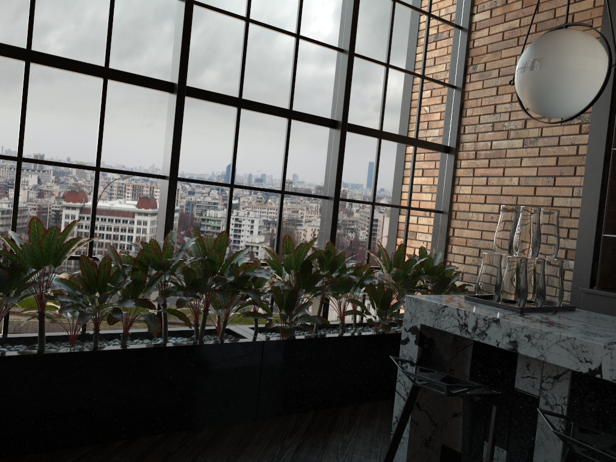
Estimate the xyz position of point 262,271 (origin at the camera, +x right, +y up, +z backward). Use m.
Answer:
(-0.26, -0.23, -3.08)

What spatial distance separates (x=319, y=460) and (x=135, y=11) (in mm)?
2635

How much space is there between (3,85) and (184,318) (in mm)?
1505

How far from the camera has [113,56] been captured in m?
3.01

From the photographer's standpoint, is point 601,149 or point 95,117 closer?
point 95,117

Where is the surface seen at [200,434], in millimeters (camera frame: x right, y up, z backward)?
(-564, -1061, -2787)

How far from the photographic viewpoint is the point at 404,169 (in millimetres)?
4324

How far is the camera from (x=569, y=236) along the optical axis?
12.1 ft

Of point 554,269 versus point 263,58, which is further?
point 263,58

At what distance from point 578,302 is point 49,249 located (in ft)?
10.6

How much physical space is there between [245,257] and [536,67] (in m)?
1.86

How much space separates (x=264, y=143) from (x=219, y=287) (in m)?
1.06

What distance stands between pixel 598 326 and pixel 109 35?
279 centimetres

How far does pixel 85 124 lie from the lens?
295 cm

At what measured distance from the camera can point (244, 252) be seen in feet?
9.92

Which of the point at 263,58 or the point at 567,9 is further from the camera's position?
the point at 263,58

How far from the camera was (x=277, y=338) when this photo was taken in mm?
3117

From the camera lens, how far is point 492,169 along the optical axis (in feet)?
13.9

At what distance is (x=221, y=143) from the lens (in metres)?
3.41

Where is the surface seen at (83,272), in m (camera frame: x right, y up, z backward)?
(-1.06, -0.20, -2.53)

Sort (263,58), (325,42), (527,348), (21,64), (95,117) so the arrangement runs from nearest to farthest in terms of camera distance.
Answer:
(527,348), (21,64), (95,117), (263,58), (325,42)

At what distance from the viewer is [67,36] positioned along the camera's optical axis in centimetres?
287

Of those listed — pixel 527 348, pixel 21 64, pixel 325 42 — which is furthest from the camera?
pixel 325 42
